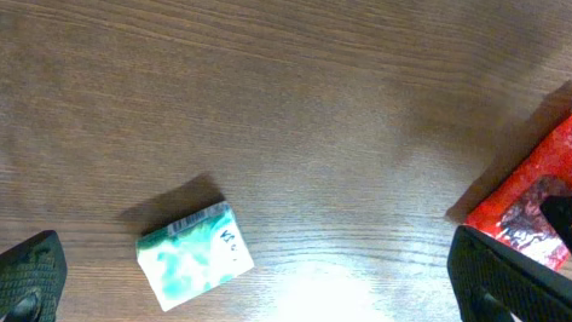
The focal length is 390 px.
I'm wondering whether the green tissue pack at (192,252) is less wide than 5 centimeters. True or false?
false
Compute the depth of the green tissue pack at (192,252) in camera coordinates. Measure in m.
about 0.282 meters
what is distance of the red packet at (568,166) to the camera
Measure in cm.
about 35.0 centimeters
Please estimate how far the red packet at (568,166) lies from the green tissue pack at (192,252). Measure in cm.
about 33.8 centimeters
